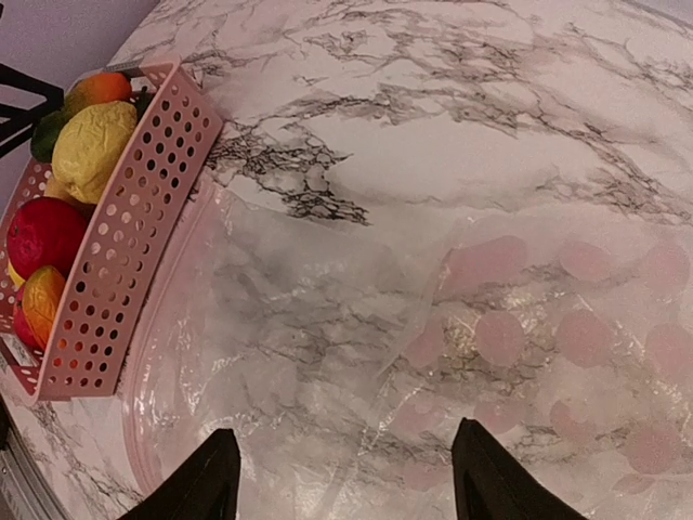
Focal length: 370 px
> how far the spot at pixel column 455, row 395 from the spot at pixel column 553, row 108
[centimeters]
21cm
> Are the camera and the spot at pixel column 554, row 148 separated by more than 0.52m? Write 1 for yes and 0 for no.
0
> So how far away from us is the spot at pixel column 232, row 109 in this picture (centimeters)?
33cm
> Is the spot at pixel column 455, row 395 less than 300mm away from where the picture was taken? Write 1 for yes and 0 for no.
1
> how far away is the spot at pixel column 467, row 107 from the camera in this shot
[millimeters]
248mm
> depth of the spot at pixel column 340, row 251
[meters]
0.24m
